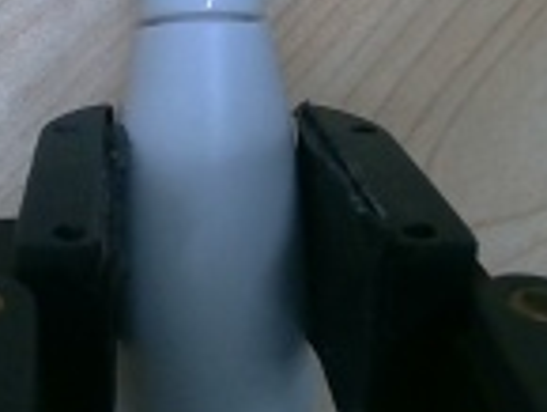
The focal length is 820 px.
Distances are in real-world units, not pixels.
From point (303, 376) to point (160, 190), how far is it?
0.084 feet

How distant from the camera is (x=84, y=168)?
81 millimetres

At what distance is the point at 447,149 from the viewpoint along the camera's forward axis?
4.76 inches

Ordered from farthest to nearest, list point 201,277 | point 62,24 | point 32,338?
1. point 62,24
2. point 201,277
3. point 32,338

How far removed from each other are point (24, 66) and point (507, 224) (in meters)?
0.071

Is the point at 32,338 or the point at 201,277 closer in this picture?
the point at 32,338

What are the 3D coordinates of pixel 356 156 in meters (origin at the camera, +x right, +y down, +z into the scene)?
(0.008, -0.005, 0.086)

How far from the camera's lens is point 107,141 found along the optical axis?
8.8cm

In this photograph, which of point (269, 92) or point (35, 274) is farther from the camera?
point (269, 92)

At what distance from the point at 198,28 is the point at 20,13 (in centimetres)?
3.3

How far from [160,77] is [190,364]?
3.1 centimetres

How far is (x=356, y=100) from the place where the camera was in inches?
4.64

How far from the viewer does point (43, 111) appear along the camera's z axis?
10.9 cm

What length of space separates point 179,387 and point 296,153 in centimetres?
2.9

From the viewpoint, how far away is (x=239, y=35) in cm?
9.0

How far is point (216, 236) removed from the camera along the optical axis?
3.48 inches

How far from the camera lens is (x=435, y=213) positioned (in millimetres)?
78

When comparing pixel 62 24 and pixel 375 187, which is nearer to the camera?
pixel 375 187

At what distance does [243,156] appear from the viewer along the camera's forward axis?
90 mm

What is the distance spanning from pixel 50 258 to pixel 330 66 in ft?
0.192

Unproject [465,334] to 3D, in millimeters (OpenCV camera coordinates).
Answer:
(16, 11, 78)

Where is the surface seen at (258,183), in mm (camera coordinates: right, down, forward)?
(-2, -3, 90)

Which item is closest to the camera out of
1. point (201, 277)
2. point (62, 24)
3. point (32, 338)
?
point (32, 338)
